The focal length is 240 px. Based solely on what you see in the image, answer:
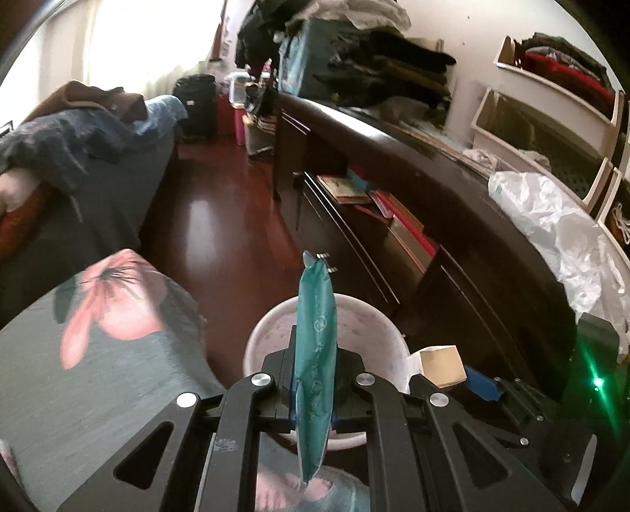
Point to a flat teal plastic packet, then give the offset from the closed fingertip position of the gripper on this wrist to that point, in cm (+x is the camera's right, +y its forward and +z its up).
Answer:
(315,355), offset (0.2, -5.1, 0.6)

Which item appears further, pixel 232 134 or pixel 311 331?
pixel 232 134

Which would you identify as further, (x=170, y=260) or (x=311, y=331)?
(x=170, y=260)

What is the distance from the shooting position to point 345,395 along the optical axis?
74mm

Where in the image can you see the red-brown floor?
(213, 221)

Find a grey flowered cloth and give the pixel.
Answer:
(99, 374)

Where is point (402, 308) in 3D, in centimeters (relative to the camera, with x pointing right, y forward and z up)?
(17.8, 44.5, -7.5)

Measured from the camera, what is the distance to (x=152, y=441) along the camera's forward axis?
44mm

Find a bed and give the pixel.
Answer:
(79, 158)

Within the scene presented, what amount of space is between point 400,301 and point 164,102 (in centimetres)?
163.7

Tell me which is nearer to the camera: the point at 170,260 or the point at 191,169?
the point at 170,260

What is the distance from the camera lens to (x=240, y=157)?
6.101ft

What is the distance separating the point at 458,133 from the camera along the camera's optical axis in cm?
43.7

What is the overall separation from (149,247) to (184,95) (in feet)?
5.976

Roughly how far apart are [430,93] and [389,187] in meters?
0.346

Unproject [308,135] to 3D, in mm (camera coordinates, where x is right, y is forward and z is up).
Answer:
(-10, 727, 457)

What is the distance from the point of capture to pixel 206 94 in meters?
1.792

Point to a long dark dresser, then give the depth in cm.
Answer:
[453, 244], 30.2 cm

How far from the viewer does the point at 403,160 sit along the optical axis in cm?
35.6

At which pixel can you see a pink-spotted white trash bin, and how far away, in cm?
(276, 327), 34.8 cm

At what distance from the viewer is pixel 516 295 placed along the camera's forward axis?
0.210 meters

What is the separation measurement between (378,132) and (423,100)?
0.244 metres

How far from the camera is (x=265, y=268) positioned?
1027 millimetres
